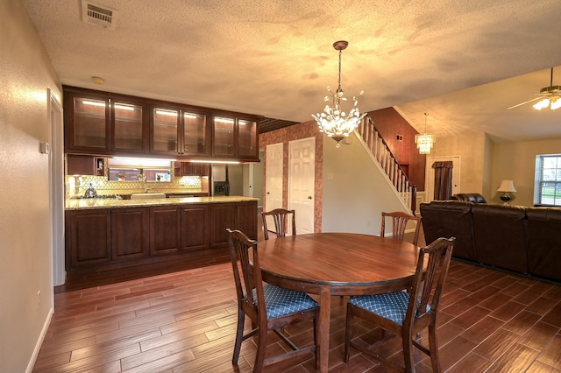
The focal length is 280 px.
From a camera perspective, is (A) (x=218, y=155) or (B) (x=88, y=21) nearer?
(B) (x=88, y=21)

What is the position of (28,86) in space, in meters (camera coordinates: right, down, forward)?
(-1.76, -0.70, 1.95)

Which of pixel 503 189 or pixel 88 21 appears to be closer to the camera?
pixel 88 21

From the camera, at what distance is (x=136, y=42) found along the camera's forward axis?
241 centimetres

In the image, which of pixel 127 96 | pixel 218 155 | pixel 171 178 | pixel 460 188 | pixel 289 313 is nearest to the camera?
pixel 289 313

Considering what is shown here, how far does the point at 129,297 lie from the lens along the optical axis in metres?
3.01

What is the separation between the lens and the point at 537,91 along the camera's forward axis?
223 inches

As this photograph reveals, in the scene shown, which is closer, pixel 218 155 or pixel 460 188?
pixel 218 155

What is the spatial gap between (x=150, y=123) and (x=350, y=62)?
3.05 meters

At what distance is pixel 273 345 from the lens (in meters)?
2.15

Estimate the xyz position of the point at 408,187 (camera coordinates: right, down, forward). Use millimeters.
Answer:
(3110, 32, 6770)

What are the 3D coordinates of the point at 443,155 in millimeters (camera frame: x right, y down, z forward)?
(5063, -964, 8656)

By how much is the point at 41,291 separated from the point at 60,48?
211cm

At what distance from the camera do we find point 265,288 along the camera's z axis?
212 cm

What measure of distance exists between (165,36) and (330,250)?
7.27ft

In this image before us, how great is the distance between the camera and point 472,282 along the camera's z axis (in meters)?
3.48

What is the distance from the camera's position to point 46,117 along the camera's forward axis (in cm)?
246

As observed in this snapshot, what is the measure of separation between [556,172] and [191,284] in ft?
31.1

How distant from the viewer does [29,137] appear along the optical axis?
6.39ft

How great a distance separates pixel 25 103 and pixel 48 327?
6.04 feet

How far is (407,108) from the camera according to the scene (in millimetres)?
8055

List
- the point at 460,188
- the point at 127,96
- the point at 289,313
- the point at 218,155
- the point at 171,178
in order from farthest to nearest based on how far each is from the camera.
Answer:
the point at 460,188
the point at 171,178
the point at 218,155
the point at 127,96
the point at 289,313

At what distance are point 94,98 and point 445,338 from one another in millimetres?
4870
